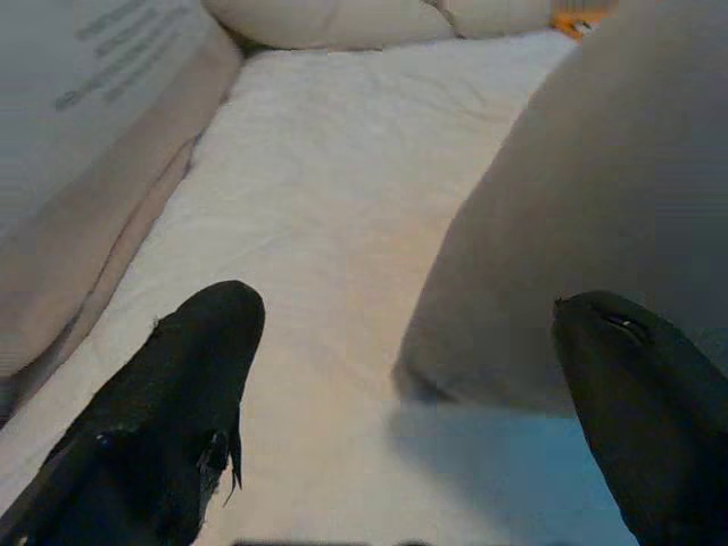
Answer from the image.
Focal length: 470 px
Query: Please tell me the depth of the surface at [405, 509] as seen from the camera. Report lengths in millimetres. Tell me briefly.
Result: Depth: 242 mm.
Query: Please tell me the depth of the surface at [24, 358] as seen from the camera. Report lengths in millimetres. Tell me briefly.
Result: Depth: 310 mm.
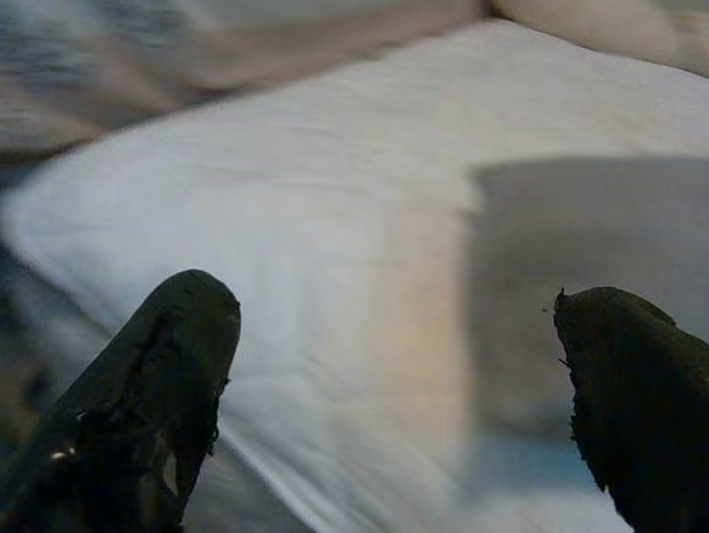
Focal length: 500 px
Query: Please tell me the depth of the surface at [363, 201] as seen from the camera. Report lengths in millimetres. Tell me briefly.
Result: Depth: 431 mm.
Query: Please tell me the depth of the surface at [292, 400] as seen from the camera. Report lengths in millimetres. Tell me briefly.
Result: Depth: 305 mm.
